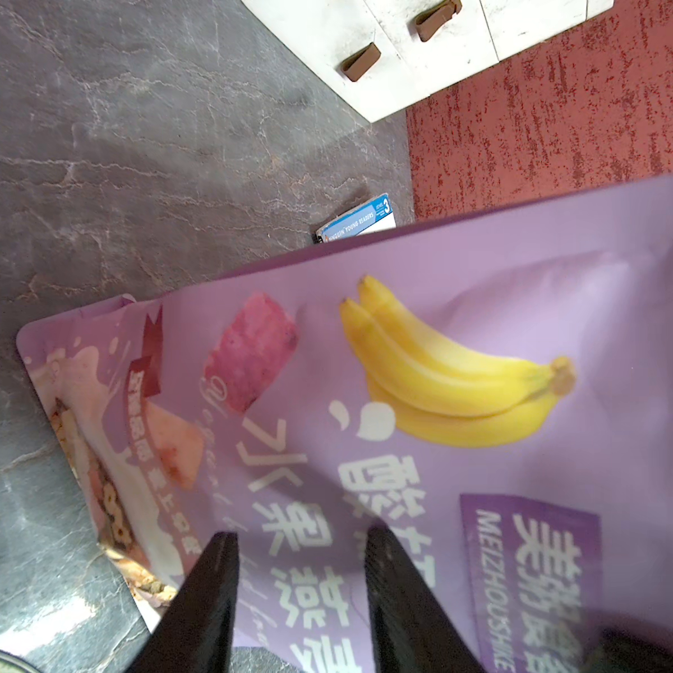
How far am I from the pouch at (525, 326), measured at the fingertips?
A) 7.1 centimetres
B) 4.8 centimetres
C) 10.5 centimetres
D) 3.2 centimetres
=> A
